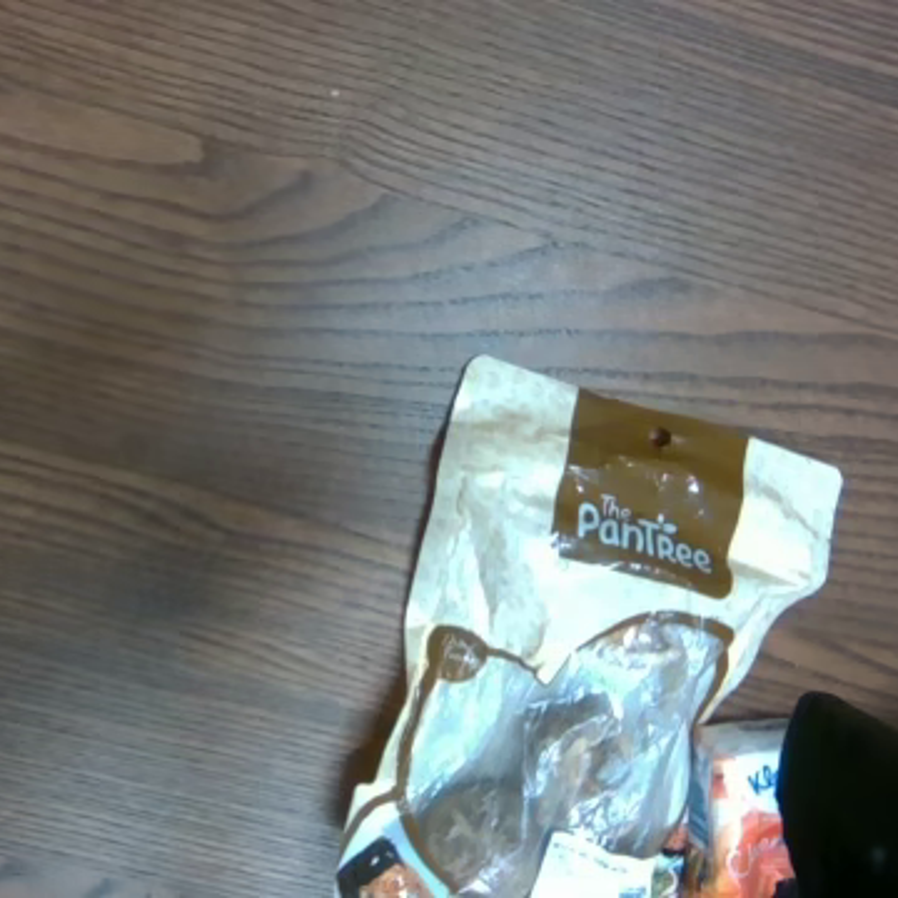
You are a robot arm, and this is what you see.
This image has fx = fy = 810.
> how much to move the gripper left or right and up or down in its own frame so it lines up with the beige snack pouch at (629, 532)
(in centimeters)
10.4 to the right / 8.1 down
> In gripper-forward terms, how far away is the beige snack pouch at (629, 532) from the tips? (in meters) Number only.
0.177
